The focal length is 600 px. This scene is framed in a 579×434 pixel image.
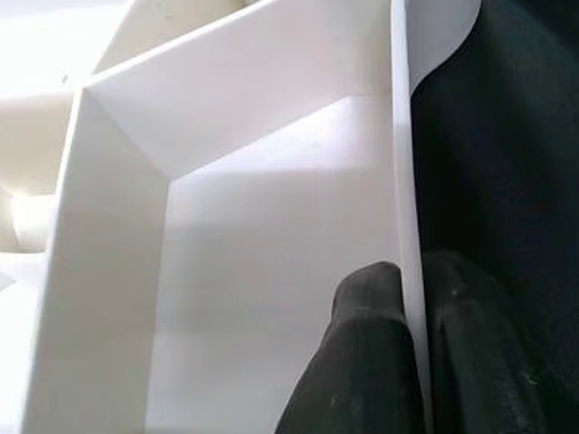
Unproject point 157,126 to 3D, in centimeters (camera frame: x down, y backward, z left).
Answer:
(-2.0, -14.0, 2.9)

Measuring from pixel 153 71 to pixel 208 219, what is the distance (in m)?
0.036

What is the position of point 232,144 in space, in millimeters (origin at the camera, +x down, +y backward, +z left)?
(-18, -151, 14)

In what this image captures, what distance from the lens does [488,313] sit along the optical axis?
67mm

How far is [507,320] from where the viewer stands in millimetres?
67

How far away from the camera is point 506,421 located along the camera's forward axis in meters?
0.055

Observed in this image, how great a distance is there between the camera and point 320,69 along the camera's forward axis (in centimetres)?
13.4

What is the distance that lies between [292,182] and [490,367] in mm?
88

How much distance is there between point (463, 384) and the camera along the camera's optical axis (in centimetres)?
6.0

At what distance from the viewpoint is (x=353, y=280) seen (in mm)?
79

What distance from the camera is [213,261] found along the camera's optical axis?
140 mm

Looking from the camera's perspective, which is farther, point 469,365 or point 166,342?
point 166,342

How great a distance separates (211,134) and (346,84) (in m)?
0.034

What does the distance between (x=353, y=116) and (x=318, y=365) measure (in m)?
0.088

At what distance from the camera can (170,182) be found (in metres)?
0.155

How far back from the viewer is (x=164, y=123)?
0.459 feet

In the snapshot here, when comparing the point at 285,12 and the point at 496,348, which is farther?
the point at 285,12

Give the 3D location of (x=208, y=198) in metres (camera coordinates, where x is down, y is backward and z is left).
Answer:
(-0.004, -0.149, 0.019)

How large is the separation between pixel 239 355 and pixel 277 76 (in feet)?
0.201

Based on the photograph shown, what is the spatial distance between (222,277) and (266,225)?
1.6cm

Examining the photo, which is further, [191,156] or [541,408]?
[191,156]
